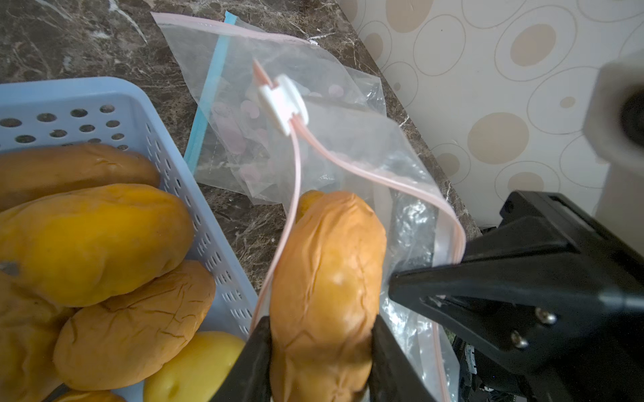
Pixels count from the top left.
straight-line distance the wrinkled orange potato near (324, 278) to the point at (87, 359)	15 centimetres
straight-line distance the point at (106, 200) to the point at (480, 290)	19 centimetres
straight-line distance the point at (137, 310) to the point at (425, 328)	17 centimetres
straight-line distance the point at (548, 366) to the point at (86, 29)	44 centimetres
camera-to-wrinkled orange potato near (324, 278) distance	8 centimetres
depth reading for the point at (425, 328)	13 centimetres
